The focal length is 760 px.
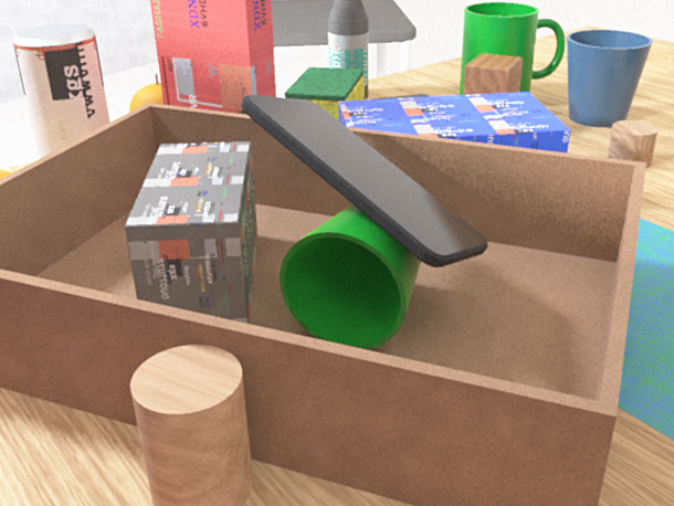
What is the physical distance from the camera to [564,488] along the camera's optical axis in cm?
30.5

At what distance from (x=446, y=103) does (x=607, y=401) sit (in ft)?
1.33

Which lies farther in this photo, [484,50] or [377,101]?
[484,50]

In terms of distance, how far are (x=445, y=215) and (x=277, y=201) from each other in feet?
0.61

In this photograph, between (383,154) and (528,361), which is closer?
(528,361)

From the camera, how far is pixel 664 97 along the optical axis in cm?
84.6

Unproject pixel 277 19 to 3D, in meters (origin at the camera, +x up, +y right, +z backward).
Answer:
(0.577, -0.146, -1.885)

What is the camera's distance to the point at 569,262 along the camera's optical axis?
20.62 inches

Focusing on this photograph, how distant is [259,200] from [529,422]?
0.36 metres

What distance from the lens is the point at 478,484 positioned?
0.32 meters

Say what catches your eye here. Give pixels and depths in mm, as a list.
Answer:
- can [61, 83]: 628 mm
- cylinder [633, 141]: 659 mm
- box [197, 230]: 423 mm
- phone [367, 180]: 439 mm

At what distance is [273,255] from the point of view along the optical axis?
53.9 cm

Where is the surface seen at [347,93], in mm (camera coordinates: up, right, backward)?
(158, 10, -753)

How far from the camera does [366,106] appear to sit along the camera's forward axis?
64.4cm

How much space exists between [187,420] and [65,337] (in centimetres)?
10.8

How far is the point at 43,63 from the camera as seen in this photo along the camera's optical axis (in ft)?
2.03

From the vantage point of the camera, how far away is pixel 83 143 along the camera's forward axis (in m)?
0.54

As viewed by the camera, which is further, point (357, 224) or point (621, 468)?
point (357, 224)
